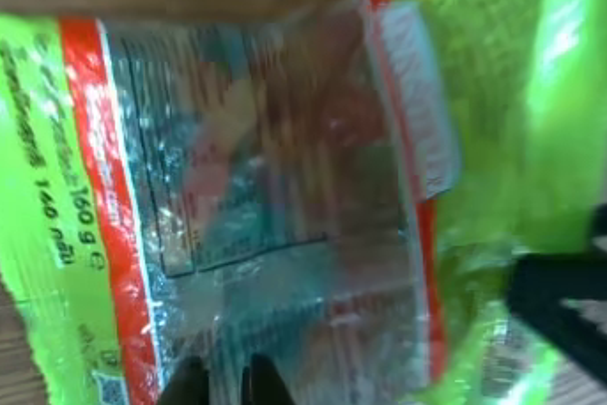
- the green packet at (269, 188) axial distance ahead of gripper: 5.4 centimetres
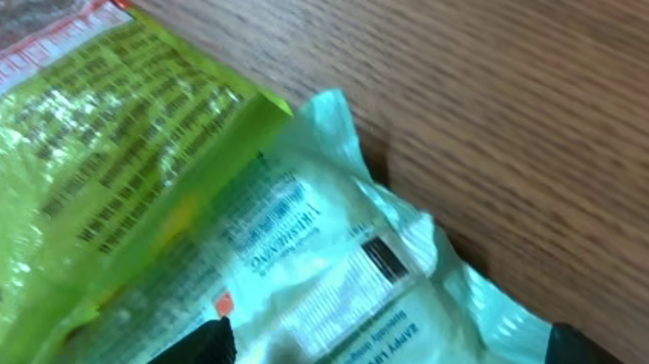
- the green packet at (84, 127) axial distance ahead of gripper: 3.3 centimetres
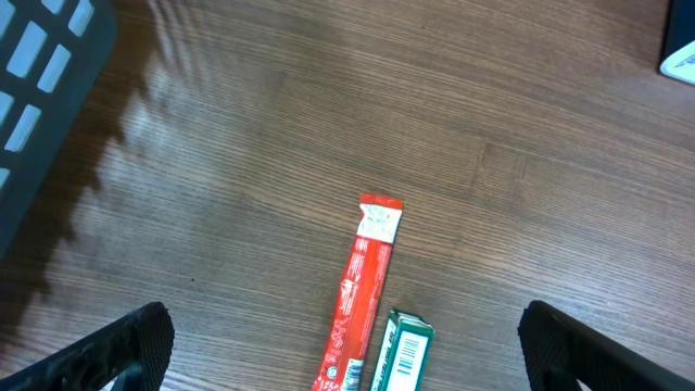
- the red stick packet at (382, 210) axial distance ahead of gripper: 15.2 centimetres
